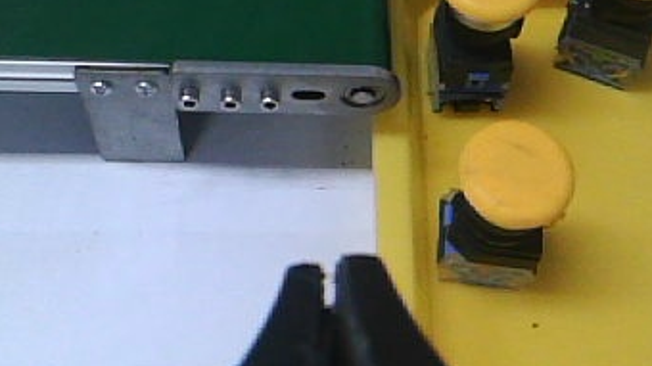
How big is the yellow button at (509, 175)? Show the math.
True span ≈ 3.6 cm
Edges: (459, 175), (572, 175)
Span in pixels = 572 - 459 = 113 px
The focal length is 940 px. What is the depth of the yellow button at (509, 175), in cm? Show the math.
Depth = focal length * true span / span in pixels = 940 * 3.6 / 113 = 29.9 cm
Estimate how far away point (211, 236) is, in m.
0.369
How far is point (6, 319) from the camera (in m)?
0.348
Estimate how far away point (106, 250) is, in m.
0.364
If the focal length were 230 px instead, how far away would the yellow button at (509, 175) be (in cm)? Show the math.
Depth = focal length * true span / span in pixels = 230 * 3.6 / 113 = 7.3 cm
